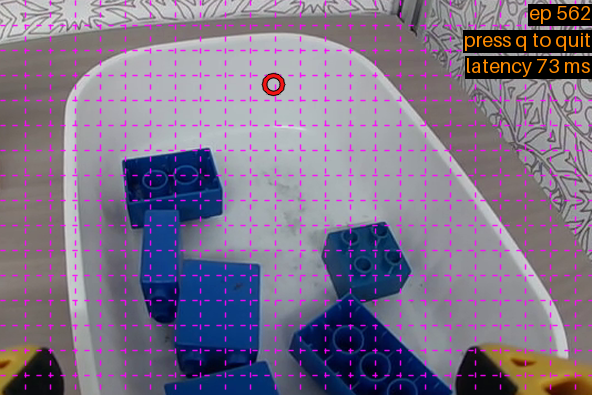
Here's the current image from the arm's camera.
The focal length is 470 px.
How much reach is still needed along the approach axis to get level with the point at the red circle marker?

Around 203 millimeters

